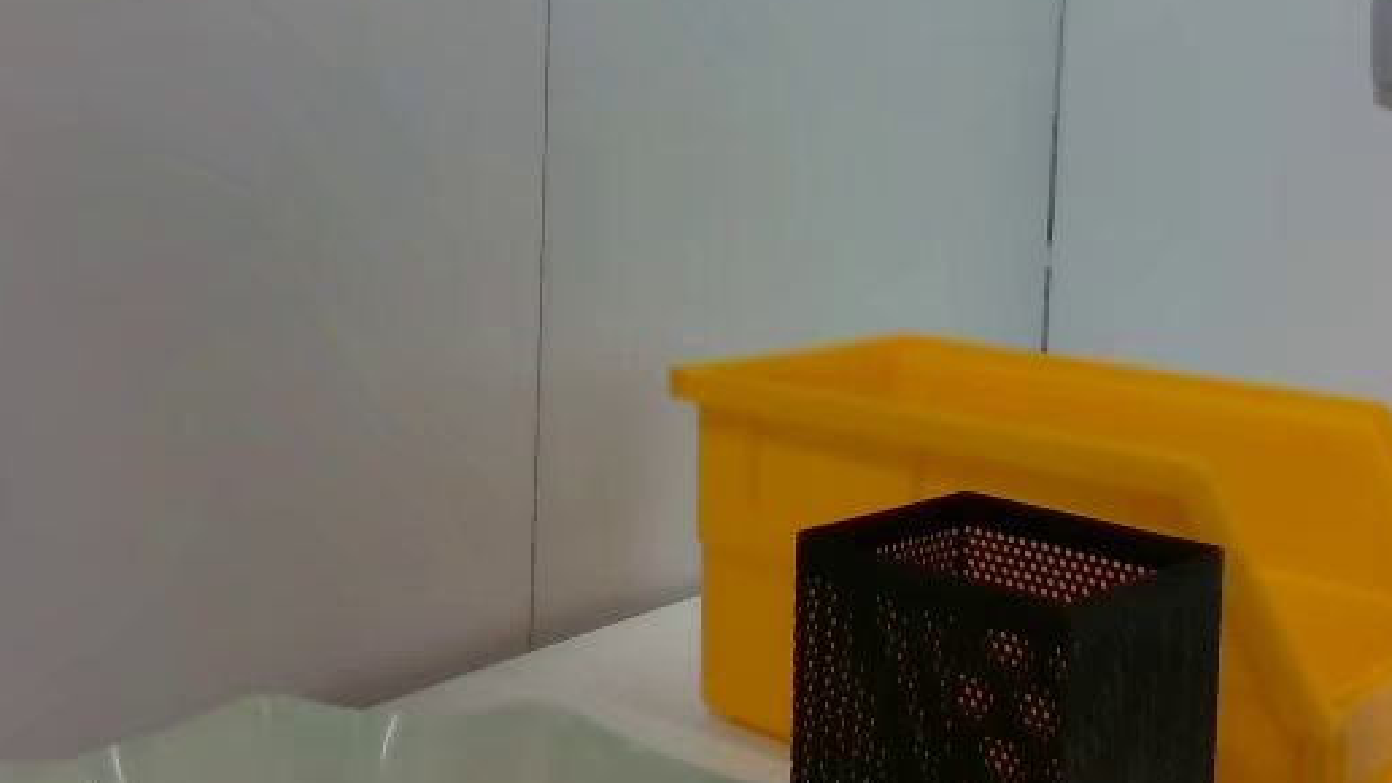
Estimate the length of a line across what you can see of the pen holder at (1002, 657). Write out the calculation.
Real size ≈ 9.7 cm
Opposite edges: (794, 669), (1218, 669)
Apparent size = 1218 − 794 = 424 px
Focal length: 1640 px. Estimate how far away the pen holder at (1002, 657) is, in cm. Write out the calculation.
Distance from the camera = focal length × real size ÷ apparent size = 1640 × 9.7 ÷ 424 = 37.5 cm
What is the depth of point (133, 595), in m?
0.527
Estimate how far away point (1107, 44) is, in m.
0.915
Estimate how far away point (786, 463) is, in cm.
53.2
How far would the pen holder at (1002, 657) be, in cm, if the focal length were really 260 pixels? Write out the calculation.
Distance from the camera = focal length × real size ÷ apparent size = 260 × 9.7 ÷ 424 = 5.9 cm
